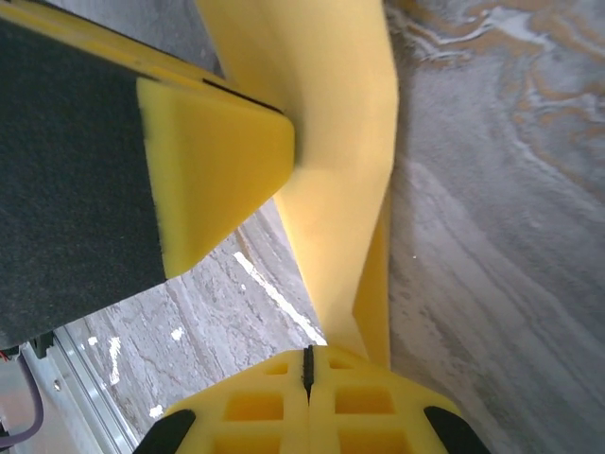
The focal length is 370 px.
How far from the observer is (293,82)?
88mm

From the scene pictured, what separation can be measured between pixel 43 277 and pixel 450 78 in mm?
79

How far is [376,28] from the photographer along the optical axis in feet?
0.238

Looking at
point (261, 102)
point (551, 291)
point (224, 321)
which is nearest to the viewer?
point (551, 291)

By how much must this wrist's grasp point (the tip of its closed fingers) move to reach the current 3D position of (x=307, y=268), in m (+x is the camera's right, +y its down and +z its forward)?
(0.000, -0.025, 0.004)

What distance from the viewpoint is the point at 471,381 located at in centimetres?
7.7

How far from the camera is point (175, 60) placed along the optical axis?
0.092m

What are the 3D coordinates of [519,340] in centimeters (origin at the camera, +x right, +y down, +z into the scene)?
(4.1, 2.1, 6.9)

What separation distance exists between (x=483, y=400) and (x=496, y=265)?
30mm

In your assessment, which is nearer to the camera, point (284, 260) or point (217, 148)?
point (217, 148)

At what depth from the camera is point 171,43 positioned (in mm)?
120

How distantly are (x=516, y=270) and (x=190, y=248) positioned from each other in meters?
0.060

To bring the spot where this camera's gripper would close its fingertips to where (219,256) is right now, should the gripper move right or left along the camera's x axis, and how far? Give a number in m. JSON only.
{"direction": "left", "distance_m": 0.030}

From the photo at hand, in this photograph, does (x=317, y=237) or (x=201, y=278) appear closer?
(x=317, y=237)

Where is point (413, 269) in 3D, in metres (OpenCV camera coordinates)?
(0.024, 0.009, 0.081)

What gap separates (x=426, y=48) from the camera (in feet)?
0.227

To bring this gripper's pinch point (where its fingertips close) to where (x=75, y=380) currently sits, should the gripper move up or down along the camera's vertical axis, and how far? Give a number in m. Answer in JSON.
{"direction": "down", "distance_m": 0.085}

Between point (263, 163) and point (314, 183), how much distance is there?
0.056ft

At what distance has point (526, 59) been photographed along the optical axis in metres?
0.060

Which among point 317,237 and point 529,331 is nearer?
point 529,331

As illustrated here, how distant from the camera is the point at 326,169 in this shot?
0.285ft

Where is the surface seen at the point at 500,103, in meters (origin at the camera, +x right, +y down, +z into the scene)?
(0.034, -0.021, 0.063)

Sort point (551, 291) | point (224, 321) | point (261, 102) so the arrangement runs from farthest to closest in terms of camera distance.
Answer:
point (224, 321) → point (261, 102) → point (551, 291)

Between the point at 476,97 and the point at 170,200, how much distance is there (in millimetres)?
56

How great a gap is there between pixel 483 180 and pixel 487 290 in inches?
0.85

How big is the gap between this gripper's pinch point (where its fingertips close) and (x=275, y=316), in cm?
2.4

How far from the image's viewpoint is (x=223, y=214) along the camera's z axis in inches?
2.80
